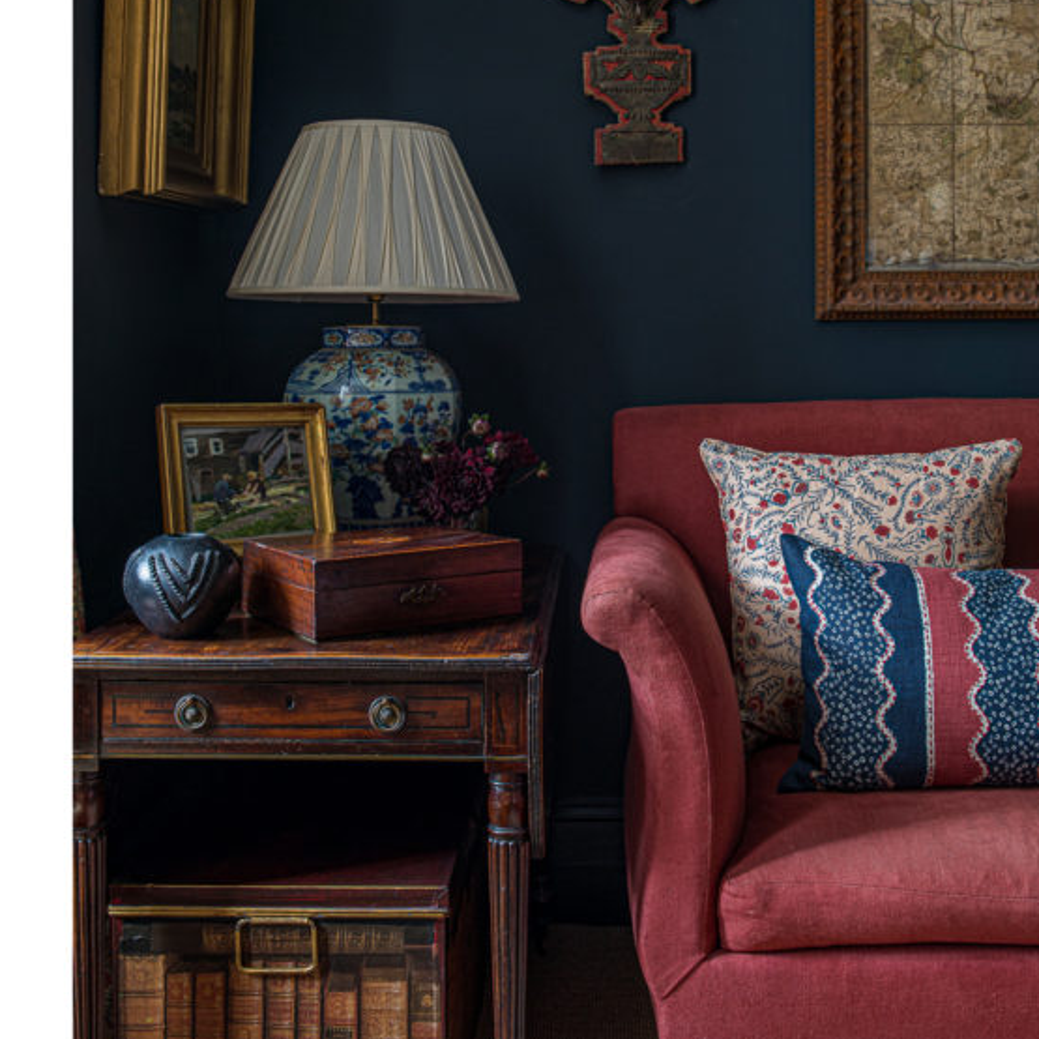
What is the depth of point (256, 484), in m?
1.75
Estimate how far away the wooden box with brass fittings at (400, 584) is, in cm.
153.2
